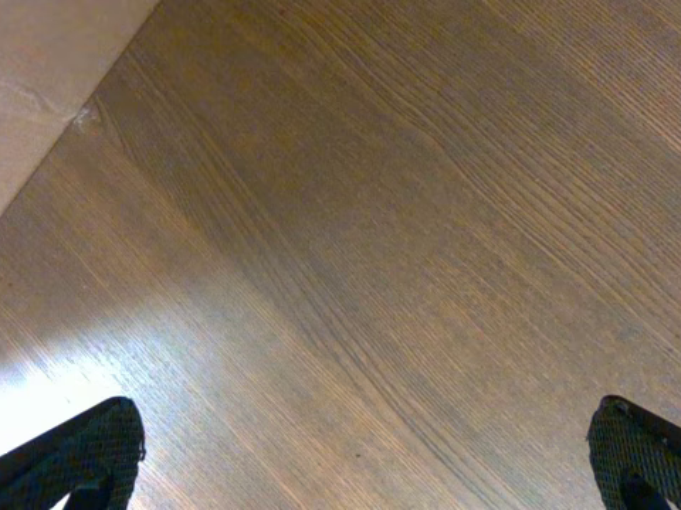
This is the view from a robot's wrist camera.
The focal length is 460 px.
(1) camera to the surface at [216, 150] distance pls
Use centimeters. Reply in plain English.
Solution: Relative to the camera, the surface at [216, 150] sits at a depth of 38.8 centimeters.
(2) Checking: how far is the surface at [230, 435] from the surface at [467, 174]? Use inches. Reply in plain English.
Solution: distance from the surface at [230, 435] to the surface at [467, 174] is roughly 11.0 inches
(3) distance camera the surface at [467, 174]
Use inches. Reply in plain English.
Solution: The surface at [467, 174] lies at roughly 13.1 inches from the camera.
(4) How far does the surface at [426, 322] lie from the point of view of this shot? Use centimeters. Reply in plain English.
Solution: Relative to the camera, the surface at [426, 322] sits at a depth of 33.9 centimeters.
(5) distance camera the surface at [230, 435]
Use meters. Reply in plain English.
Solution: The distance from the camera to the surface at [230, 435] is 0.383 meters.
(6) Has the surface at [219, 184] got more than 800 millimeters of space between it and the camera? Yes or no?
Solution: no
